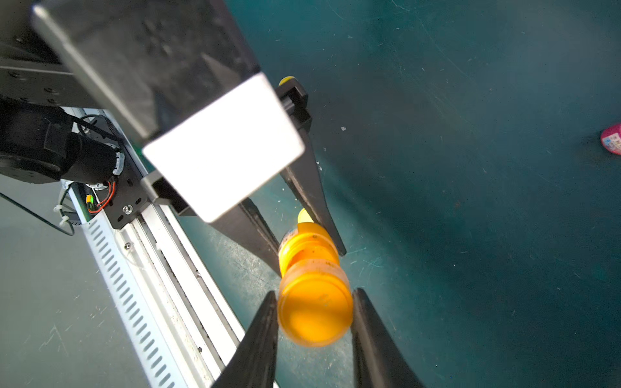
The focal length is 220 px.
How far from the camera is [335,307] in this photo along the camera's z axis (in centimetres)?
8.7

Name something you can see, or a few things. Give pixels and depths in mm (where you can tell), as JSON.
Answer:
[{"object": "clear lid", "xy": [315, 312]}, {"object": "orange paint jar", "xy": [304, 246], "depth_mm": 110}]

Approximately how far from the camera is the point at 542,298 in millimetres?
230

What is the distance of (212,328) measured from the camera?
0.28m

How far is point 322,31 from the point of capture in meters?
0.36

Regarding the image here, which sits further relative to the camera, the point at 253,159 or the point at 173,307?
the point at 173,307

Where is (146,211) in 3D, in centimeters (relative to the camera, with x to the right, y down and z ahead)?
(-25.3, 4.2, 33.4)

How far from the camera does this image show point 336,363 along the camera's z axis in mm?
247

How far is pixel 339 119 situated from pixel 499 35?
250mm

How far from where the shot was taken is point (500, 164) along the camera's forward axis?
0.27 meters

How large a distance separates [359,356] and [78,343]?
1.413ft

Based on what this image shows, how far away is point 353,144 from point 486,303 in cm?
22.8

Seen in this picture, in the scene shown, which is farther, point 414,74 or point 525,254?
point 414,74

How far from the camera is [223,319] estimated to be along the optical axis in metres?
0.28

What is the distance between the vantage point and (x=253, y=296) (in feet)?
0.92

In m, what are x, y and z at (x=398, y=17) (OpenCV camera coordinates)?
(0.136, -0.240, 0.340)

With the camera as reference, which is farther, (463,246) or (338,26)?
(338,26)

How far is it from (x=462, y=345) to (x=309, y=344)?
23.8 centimetres
